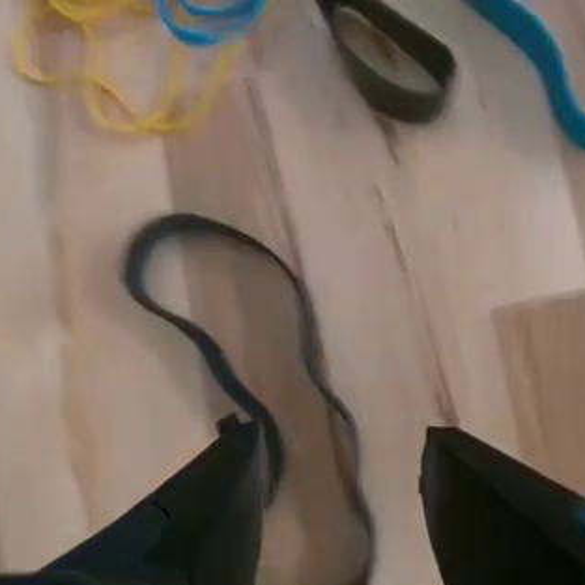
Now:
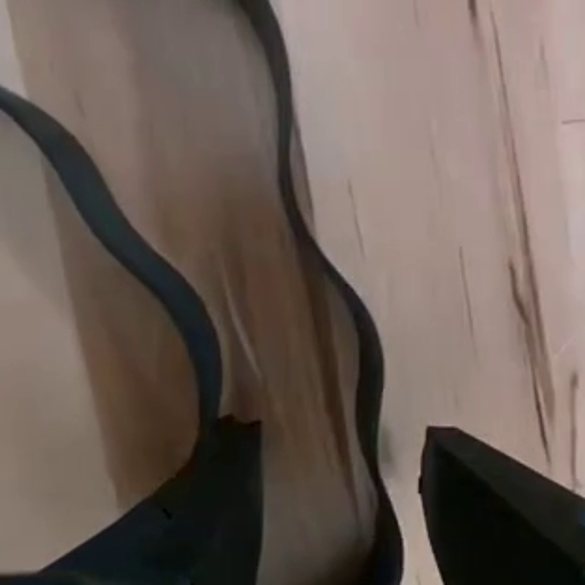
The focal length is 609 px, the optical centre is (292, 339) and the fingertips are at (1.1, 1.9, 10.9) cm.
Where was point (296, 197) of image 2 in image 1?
[315, 362]
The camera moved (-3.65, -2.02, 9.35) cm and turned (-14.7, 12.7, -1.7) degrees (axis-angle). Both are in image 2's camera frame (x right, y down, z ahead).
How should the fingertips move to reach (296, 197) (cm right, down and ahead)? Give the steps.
In image 1: (315, 362)
Lens distortion: small
Corrected for the turn = (315, 362) rotated by (14.7, -12.7, 1.7) degrees = (179, 201)
Disparity in x = 179 - 296 = -117 px
Pixels from centre = 179 - 292 = -113 px
Depth = (focal length * move right - pixels from centre * move ahead) / disparity = (609 * (-3.65) - (-113) * 9.35) / (-117) = (-2222.85 - (-1056.55)) / (-117) = -1166.3 / (-117) = 10.0 cm
Right of the camera = (x - centre x) * depth / focal length = (296 - 292) * 10.0 / 609 = 0.1 cm
Down from the camera = (y - centre y) * depth / focal length = (197 - 339) * 10.0 / 609 = -2.3 cm
From the fingertips = (right, down, depth) - fingertips = (0.1, -2.3, 10.0) - (1.1, 1.9, 10.9) = (-1.0, -4.2, -0.9) cm
Between the fingers? no
